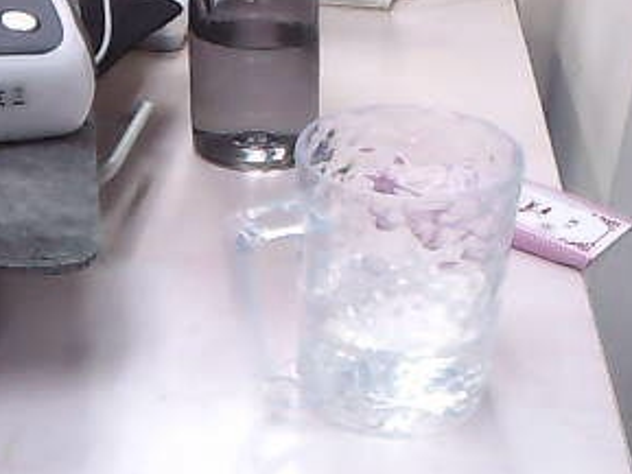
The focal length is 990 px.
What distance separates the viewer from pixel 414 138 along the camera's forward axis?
1.132 ft

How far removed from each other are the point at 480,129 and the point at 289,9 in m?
0.205

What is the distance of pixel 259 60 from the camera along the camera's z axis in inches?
20.47

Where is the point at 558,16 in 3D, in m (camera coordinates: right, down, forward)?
(0.194, -0.176, 0.800)

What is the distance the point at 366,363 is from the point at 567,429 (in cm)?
8.1

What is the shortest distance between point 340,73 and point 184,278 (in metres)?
0.288

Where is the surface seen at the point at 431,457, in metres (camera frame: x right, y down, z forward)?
(0.041, 0.078, 0.343)

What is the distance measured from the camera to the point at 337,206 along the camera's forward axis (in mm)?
311

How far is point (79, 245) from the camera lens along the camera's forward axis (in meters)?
0.346

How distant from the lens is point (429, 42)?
0.758 metres

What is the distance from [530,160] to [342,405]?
263 millimetres

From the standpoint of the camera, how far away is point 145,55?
703 mm

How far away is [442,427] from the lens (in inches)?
14.07

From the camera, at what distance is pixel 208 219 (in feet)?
1.623

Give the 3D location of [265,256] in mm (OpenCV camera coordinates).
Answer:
(-23, 9, 463)

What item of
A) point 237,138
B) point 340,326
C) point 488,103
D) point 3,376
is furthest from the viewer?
point 488,103

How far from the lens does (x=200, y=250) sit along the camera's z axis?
468 mm

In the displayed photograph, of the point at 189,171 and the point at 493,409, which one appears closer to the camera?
the point at 493,409

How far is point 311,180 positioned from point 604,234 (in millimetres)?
218

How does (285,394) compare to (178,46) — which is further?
(178,46)

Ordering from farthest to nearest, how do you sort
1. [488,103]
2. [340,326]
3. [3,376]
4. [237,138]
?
[488,103], [237,138], [3,376], [340,326]

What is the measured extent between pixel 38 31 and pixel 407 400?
203 mm

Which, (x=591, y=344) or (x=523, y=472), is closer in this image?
(x=523, y=472)
